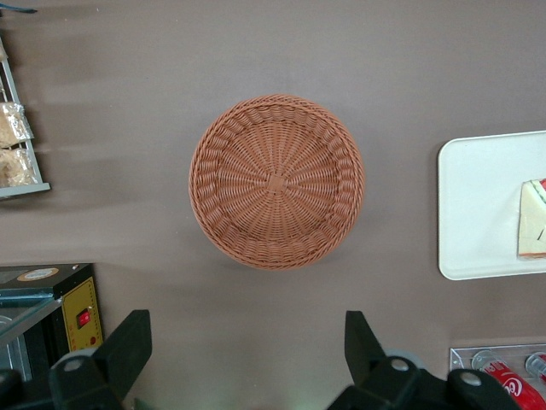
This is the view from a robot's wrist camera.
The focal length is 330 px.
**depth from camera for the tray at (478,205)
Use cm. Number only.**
60.6

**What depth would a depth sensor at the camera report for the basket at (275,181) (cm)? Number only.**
59.5

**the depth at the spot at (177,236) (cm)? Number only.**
62.7

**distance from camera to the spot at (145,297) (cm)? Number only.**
65.1

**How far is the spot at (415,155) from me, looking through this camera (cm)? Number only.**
59.3

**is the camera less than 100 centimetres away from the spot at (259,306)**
yes

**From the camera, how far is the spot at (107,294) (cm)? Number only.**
65.1

